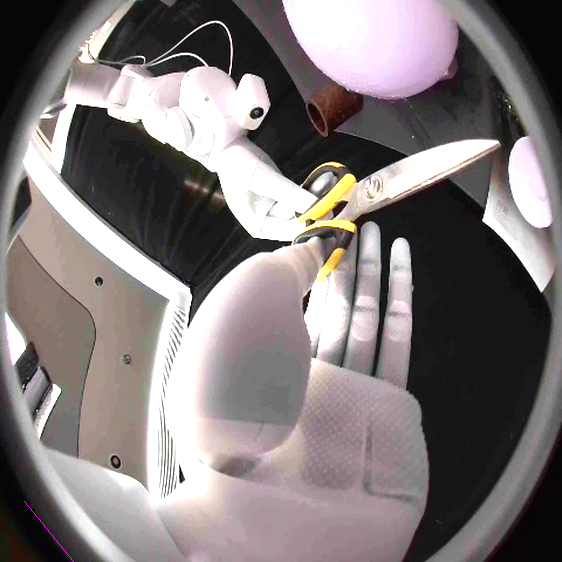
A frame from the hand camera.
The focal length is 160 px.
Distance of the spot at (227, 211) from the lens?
114.9 centimetres
